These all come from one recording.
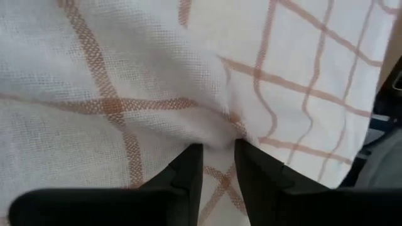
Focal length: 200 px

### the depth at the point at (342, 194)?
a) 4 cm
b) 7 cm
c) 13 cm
a)

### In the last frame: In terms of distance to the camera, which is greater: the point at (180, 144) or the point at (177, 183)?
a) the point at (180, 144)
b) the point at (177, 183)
a)

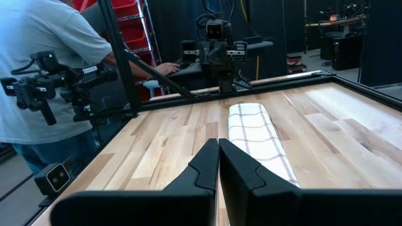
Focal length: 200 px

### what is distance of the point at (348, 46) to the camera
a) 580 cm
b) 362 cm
b)

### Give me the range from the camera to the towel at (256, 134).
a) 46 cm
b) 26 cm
a)

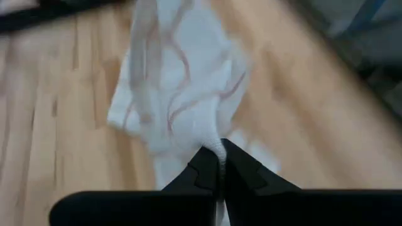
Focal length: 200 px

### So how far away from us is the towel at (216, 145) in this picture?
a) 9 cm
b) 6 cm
a)

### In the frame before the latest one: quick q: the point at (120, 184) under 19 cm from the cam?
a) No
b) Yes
a)

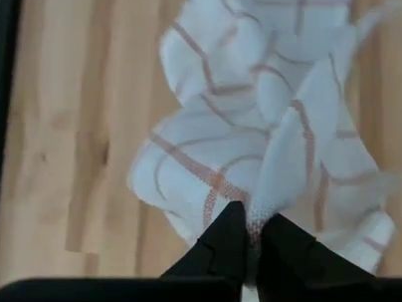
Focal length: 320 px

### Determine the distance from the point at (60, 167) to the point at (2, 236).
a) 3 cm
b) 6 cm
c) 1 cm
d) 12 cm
d)

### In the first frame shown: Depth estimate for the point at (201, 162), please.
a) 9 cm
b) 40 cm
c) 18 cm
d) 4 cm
a)

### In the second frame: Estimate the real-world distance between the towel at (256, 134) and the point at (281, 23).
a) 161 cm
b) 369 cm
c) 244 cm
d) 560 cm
c)

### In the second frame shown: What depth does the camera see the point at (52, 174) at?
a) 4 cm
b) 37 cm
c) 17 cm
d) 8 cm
b)

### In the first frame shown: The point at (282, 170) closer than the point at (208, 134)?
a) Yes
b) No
a)

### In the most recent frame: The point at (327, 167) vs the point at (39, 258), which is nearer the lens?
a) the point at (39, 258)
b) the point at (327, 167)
b)

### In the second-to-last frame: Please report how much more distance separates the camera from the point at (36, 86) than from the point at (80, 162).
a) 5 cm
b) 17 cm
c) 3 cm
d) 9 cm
d)

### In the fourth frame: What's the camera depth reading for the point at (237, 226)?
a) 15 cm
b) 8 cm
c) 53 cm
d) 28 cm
b)

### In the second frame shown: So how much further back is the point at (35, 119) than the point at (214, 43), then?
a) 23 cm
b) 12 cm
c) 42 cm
a)

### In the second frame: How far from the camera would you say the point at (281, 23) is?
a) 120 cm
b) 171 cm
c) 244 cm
c)

